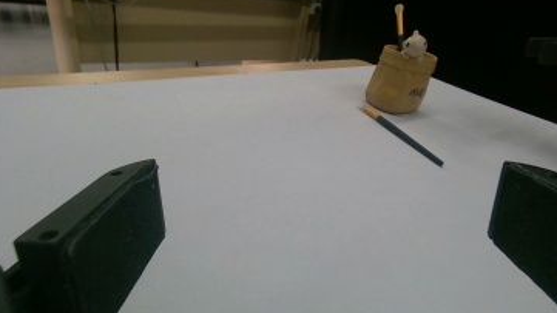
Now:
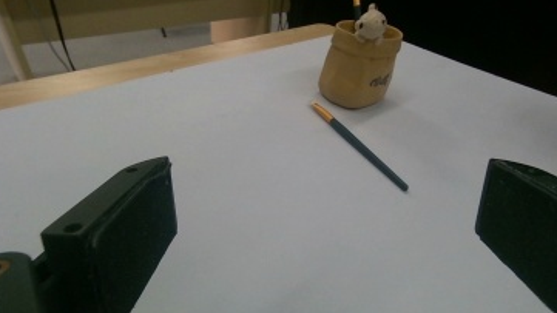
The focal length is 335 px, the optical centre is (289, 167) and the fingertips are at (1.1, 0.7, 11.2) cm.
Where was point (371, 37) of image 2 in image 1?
[414, 55]
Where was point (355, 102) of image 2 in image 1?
[396, 108]
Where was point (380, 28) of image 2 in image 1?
[422, 48]
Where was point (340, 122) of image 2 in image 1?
[385, 119]
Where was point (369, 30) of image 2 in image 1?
[413, 48]
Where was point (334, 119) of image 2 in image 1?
[380, 116]
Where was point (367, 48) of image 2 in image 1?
[410, 63]
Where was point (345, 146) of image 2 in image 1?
[390, 136]
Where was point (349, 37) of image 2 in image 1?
[396, 55]
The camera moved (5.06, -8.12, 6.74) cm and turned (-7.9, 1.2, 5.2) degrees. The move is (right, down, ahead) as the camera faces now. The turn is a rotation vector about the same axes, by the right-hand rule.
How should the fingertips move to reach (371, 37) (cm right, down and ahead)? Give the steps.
In image 1: (414, 55)
Lens distortion: small
Without the rotation = (414, 55) rotated by (7.9, -1.2, -5.2) degrees = (400, -10)
Disparity in y = -10 - 37 = -47 px
Pixels from centre = -10 - 167 = -177 px
Depth = (focal length * move down - pixels from centre * move ahead) / disparity = (335 * (-8.12) - (-177) * 6.74) / (-47) = (-2720.2 - (-1192.98)) / (-47) = -1527.22 / (-47) = 32.5 cm
Right of the camera = (x - centre x) * depth / focal length = (371 - 289) * 32.5 / 335 = 8.0 cm
Down from the camera = (y - centre y) * depth / focal length = (37 - 167) * 32.5 / 335 = -12.6 cm
From the fingertips = (right, down, depth) - fingertips = (8.0, -12.6, 32.5) - (1.1, 0.7, 11.2) = (6.9, -13.3, 21.3) cm
Is that point where the fingertips would close? no
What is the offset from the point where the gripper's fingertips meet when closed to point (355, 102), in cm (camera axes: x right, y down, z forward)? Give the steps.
In image 1: (396, 108)
Lens distortion: small
Without the rotation = (396, 108) rotated by (7.9, -1.2, -5.2) degrees = (384, 50)
Disparity in y = 50 - 102 = -52 px
Pixels from centre = 50 - 167 = -117 px
Depth = (focal length * move down - pixels from centre * move ahead) / disparity = (335 * (-8.12) - (-117) * 6.74) / (-52) = (-2720.2 - (-788.58)) / (-52) = -1931.62 / (-52) = 37.1 cm
Right of the camera = (x - centre x) * depth / focal length = (355 - 289) * 37.1 / 335 = 7.3 cm
Down from the camera = (y - centre y) * depth / focal length = (102 - 167) * 37.1 / 335 = -7.2 cm
From the fingertips = (right, down, depth) - fingertips = (7.3, -7.2, 37.1) - (1.1, 0.7, 11.2) = (6.2, -7.9, 25.9) cm
Is that point where the fingertips would close? no
